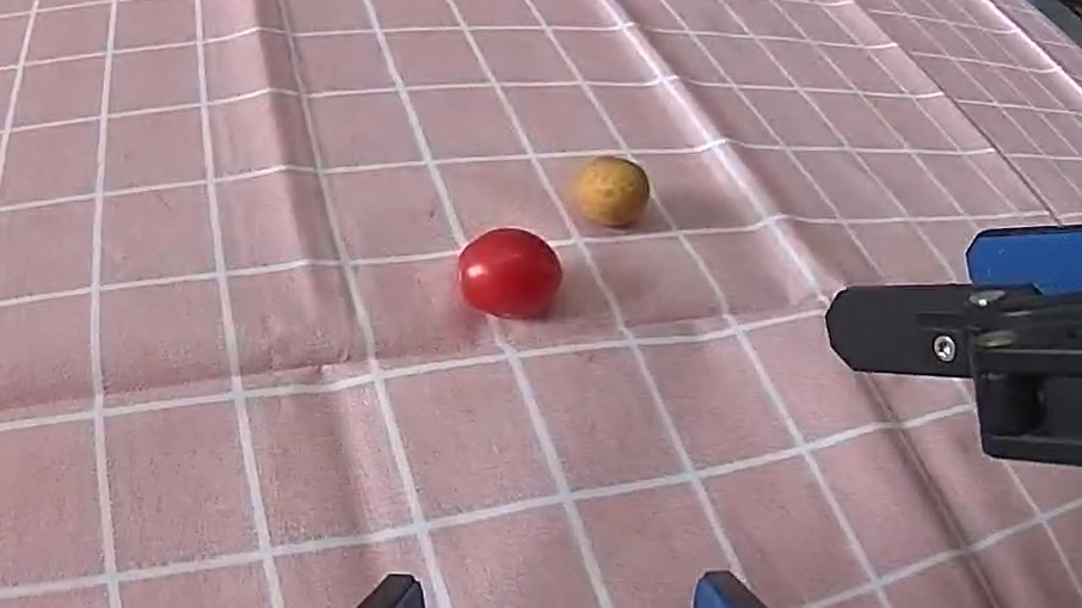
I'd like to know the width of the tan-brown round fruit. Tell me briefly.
To fit around the tan-brown round fruit, the fingers should spread 2.8 centimetres.

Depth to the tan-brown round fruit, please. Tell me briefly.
Seen from the camera, the tan-brown round fruit lies at a depth of 29.4 centimetres.

